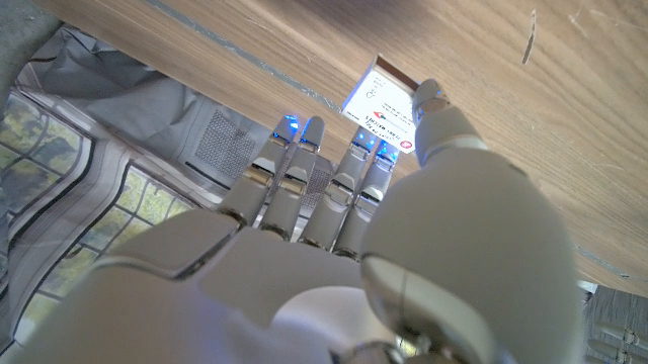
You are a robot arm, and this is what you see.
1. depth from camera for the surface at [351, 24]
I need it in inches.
7.1 inches
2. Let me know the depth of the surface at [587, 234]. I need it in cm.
36.3 centimetres
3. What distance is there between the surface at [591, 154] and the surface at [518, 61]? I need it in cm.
13.1 centimetres
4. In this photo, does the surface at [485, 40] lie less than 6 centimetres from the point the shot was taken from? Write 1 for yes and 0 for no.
0
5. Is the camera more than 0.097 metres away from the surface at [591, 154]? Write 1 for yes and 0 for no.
1
